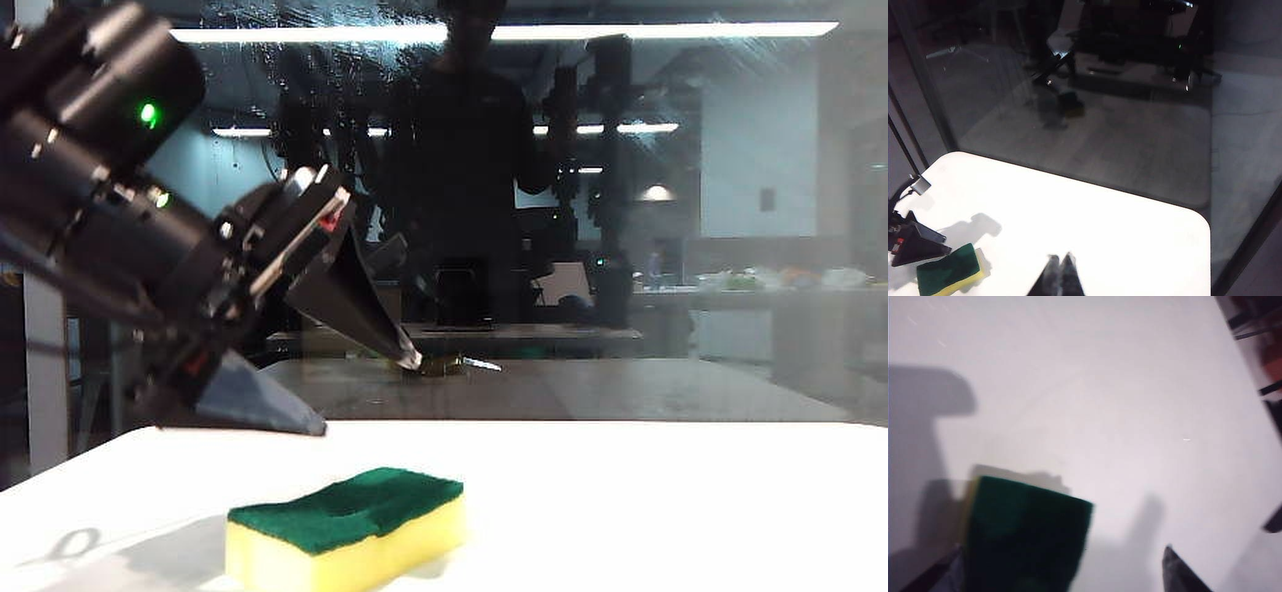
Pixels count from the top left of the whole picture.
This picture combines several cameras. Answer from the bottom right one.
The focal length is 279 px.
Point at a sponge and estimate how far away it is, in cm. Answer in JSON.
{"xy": [1026, 537], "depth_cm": 14.2}
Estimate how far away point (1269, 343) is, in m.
2.563
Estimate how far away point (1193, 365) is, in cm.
34.7
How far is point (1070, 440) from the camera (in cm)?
20.6
